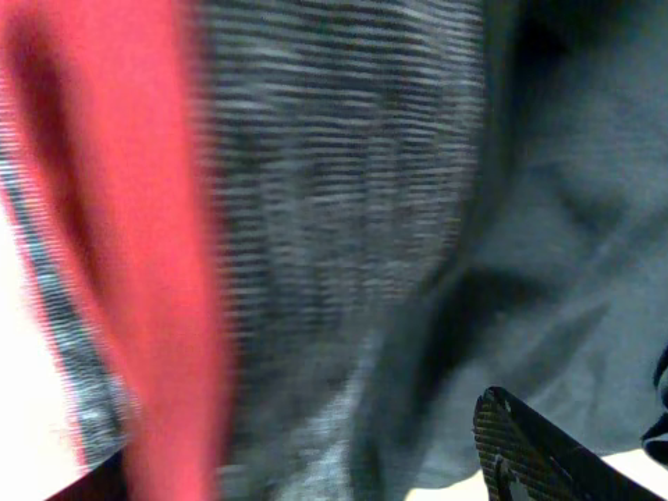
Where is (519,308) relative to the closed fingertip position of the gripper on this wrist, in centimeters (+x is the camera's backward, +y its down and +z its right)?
(-5.5, -1.4, 6.0)

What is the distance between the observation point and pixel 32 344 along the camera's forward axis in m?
0.12

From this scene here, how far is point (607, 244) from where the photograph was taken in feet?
0.49

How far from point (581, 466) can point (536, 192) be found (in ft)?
0.31

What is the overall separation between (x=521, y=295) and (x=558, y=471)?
0.315 feet

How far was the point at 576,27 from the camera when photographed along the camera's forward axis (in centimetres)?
11.4

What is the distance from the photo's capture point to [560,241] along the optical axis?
144mm

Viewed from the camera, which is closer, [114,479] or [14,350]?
[114,479]

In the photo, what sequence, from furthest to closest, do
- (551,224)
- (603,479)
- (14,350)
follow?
(551,224), (14,350), (603,479)

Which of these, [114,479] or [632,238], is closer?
[114,479]

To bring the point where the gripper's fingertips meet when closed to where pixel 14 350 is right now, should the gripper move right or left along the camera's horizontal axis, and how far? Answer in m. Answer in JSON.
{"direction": "left", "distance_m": 0.084}

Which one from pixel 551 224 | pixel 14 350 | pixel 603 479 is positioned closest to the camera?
pixel 603 479

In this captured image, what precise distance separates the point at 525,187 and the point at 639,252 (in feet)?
0.18

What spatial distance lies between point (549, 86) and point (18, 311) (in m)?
0.15

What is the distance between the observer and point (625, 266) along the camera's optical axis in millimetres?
155

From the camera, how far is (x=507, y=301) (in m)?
0.15

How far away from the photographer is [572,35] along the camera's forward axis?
0.12 meters

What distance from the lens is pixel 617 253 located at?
5.96 inches

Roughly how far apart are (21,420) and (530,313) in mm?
158

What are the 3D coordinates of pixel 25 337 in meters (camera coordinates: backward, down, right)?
(-0.116, 0.022, -0.078)

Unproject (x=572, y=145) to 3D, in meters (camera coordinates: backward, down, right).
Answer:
(-0.130, -0.031, 0.070)

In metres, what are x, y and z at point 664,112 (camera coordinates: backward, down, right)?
(-0.129, -0.041, 0.099)

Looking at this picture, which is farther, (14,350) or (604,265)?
(604,265)

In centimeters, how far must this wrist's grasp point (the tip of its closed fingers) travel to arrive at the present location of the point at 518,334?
8.4

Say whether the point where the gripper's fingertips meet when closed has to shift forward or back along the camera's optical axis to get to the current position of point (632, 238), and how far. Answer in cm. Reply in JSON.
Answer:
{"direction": "forward", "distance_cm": 5.5}

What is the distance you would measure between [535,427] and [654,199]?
114mm

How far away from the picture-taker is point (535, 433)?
0.07 metres
